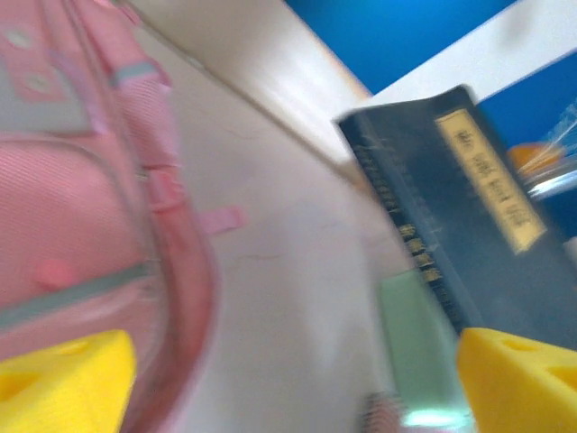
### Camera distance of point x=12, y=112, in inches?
7.9 in

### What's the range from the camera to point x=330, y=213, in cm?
58.0 cm

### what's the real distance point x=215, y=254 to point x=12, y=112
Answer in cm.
21.2 cm

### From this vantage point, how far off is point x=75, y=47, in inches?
10.6 in

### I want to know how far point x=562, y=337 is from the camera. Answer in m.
0.184 m

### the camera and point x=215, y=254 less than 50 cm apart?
yes

